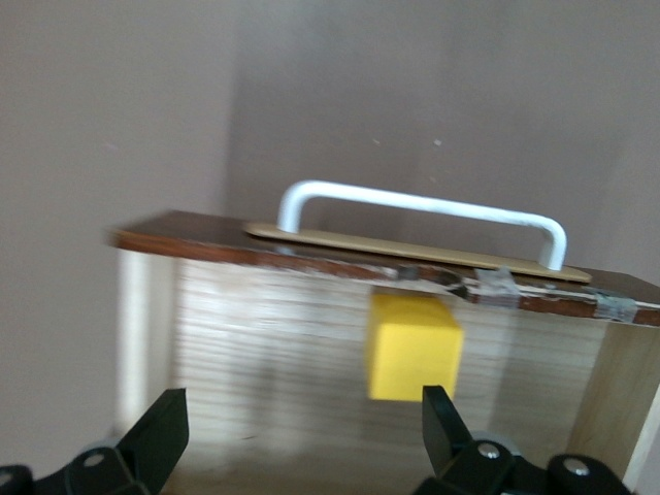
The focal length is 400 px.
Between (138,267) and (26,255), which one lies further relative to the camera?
(26,255)

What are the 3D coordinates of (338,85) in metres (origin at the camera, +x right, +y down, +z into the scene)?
(0.005, -0.141, 0.342)

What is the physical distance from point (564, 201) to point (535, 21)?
160mm

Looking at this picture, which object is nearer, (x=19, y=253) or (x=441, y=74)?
(x=441, y=74)

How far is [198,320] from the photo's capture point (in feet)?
0.893

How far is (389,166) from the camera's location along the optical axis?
36.3cm

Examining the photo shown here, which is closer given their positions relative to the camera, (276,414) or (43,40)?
(276,414)

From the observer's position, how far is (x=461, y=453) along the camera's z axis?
10.7 cm

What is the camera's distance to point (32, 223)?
1.217ft

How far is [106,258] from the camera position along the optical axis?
382 millimetres

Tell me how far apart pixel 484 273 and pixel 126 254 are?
0.614 feet

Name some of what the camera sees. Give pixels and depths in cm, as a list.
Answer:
- yellow block (415,360): 22.5 cm
- white handle (423,206): 22.3 cm

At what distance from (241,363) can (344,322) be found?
0.080 m

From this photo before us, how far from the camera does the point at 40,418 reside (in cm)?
43.3

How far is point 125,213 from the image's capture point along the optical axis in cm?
37.0

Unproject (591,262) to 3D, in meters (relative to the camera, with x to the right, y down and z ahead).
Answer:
(0.257, 0.013, 0.392)

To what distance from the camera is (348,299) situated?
10.60 inches

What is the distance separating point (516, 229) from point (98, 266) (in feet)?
1.327
